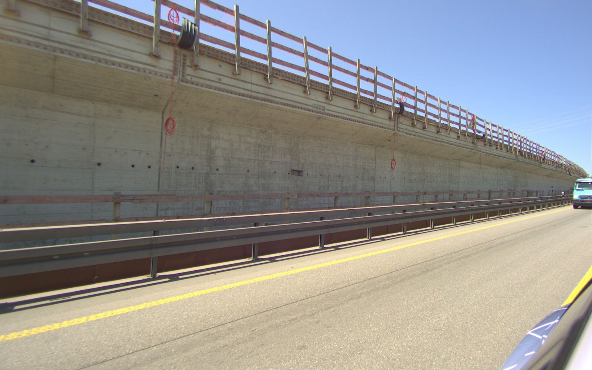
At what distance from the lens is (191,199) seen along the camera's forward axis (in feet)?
23.8

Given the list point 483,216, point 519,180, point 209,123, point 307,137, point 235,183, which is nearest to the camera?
point 209,123

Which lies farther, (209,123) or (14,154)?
(209,123)

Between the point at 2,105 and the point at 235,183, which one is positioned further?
the point at 235,183

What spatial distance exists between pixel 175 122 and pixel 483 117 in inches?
828

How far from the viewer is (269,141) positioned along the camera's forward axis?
1064 cm

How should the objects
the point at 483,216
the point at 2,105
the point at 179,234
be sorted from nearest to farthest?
1. the point at 2,105
2. the point at 179,234
3. the point at 483,216

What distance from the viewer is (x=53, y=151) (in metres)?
6.83

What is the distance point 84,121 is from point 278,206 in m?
6.16

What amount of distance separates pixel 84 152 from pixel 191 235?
3.33 m

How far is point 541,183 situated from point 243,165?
42526 millimetres

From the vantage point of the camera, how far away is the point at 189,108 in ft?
28.0

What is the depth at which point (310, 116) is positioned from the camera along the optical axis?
1074 cm

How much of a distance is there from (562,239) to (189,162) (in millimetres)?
10782

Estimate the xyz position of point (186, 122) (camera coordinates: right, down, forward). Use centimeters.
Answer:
(-302, -162, 874)

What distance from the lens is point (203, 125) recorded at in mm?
9084

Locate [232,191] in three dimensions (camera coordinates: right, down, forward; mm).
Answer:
(-1905, 314, 9730)

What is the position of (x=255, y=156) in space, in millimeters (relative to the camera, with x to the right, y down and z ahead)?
(-1239, -814, 10279)

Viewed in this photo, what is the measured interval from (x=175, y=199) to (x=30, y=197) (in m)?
2.96

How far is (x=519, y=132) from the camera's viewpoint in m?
26.4

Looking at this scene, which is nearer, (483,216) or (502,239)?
(502,239)

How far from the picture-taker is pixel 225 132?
376 inches

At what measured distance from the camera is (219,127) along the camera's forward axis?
945 cm
